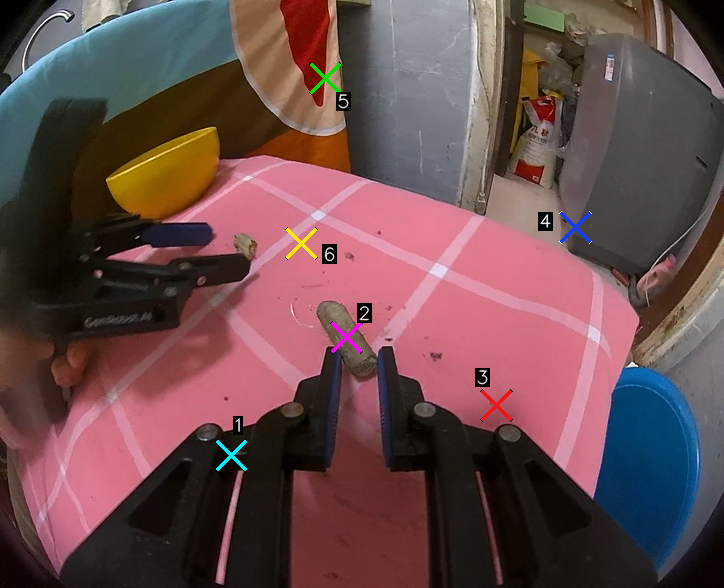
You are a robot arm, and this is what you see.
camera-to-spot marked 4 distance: 0.73 meters.
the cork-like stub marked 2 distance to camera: 0.12 meters.
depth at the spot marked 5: 0.36 meters.
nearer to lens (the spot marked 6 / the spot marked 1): The spot marked 1.
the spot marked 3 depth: 0.10 meters.
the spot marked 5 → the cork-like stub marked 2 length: 0.43 meters.
